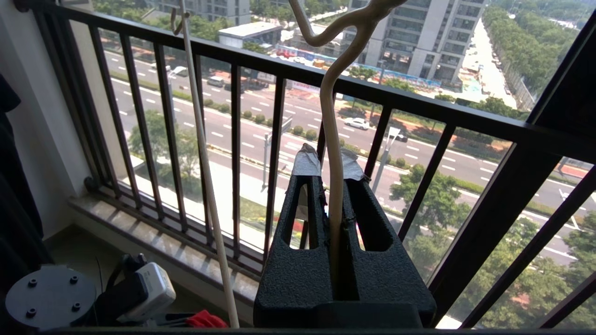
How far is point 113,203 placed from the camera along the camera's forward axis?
56.82 inches

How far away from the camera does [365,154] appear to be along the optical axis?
2.599 feet

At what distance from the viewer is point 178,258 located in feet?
4.13

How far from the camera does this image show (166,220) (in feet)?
4.44

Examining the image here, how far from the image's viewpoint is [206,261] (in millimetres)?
1250
